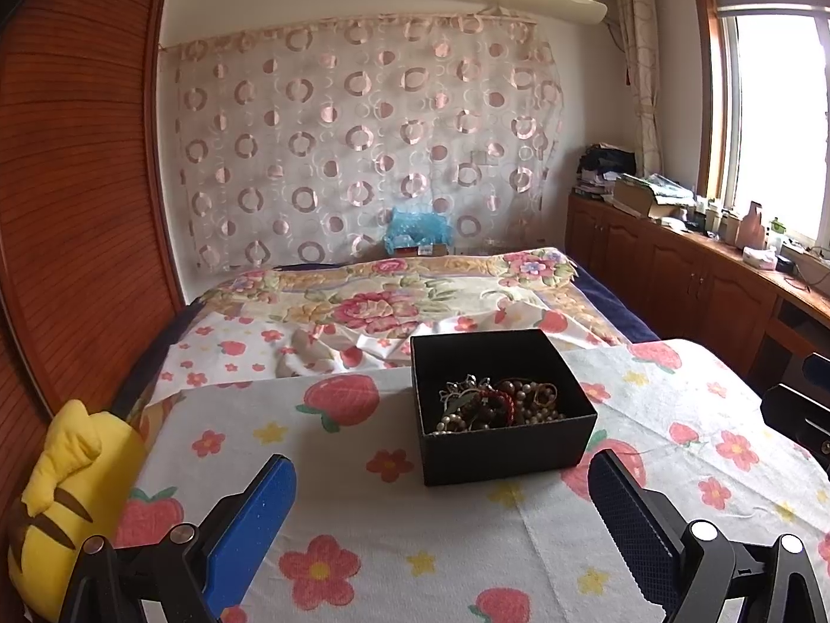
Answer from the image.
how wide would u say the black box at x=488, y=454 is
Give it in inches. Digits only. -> 5.7
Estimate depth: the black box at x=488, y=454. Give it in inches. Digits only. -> 9.6
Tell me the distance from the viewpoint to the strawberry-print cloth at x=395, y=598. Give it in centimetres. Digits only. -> 18.4
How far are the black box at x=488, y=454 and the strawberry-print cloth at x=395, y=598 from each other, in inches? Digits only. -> 4.6
